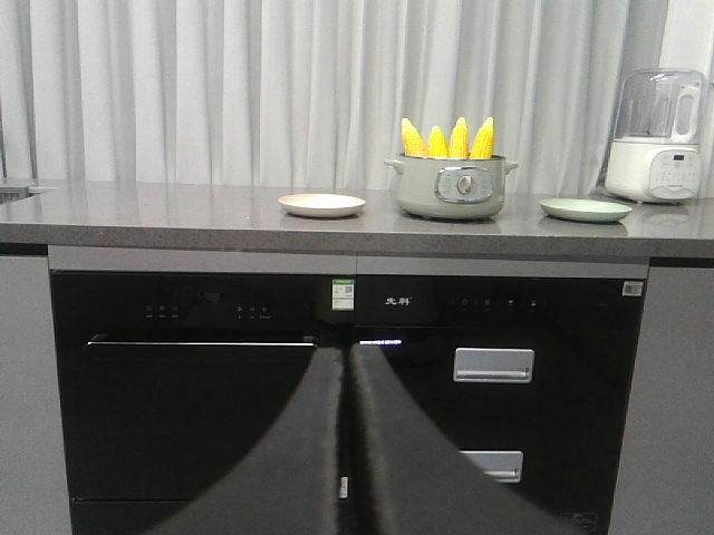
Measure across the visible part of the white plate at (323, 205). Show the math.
True size ≈ 17.2 cm
Edge pixels: (282, 205), (363, 205)
Size in pixels = 363 - 282 = 81 px
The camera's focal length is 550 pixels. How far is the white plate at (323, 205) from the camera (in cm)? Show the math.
Depth = focal length · true size / size in pixels = 550 · 17.2 / 81 = 116.8 cm
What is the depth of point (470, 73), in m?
1.628
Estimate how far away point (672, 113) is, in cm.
151.5
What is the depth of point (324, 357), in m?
0.112
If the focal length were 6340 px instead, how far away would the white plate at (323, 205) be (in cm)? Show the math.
Depth = focal length · true size / size in pixels = 6340 · 17.2 / 81 = 1346.3 cm
